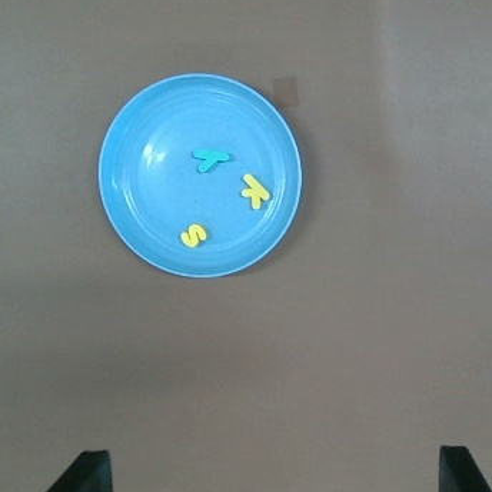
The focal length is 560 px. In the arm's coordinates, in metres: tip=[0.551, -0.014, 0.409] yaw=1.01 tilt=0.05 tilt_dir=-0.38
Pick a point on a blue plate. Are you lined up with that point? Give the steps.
Blue plate: pixel (199, 158)
Spot straight below the gripper: (300, 255)
Offset right in the image ≈ -0.099 m
Offset up in the image ≈ 0.103 m
Image right, in the arm's axes = (cos(yaw), sin(yaw)) = (cos(1.01), sin(1.01)) = (0.532, 0.847)
Image up, in the arm's axes = (-sin(yaw), cos(yaw)) = (-0.847, 0.532)
Move = offset right × image right + offset up × image up = -0.099 × (0.532, 0.847) + 0.103 × (-0.847, 0.532) = (-0.140, -0.029) m
Target = tip + move = (0.551, -0.014) + (-0.140, -0.029) = (0.411, -0.043) m
Length of the move = √((-0.140)² + (-0.029)²) = 0.143 m
Lined up (within 0.02 m)? 0.143 ≥ 0.02, so no
